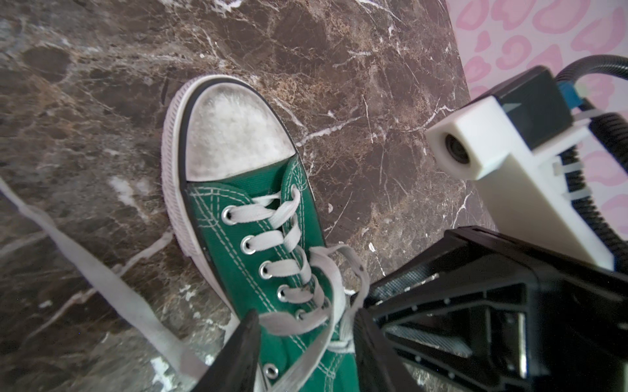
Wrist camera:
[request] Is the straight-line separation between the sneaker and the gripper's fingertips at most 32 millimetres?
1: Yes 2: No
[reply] 2
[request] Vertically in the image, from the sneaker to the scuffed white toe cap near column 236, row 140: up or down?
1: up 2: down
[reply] 1
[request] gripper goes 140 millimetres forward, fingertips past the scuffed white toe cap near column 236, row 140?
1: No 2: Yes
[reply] 2
